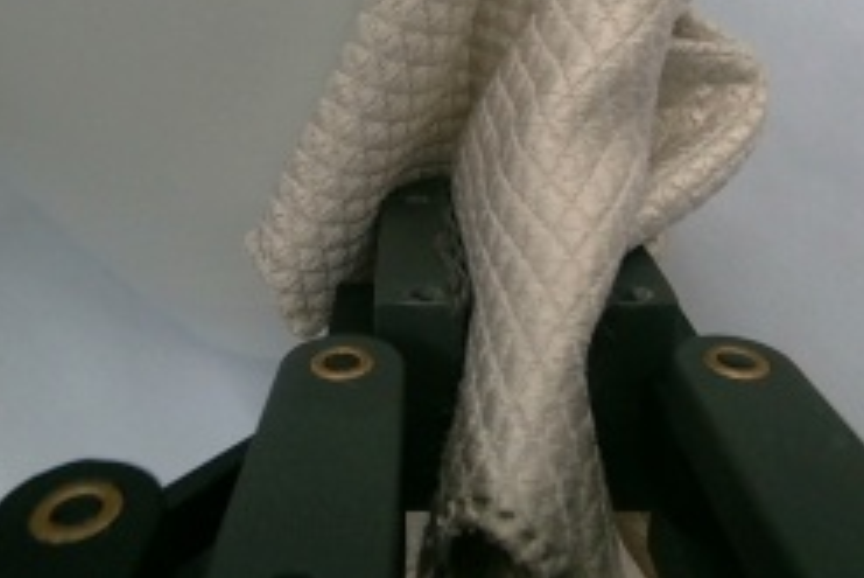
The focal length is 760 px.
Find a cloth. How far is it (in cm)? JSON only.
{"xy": [547, 134], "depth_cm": 8.1}
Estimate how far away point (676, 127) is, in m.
0.094
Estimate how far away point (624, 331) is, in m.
0.078
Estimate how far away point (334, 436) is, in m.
0.063
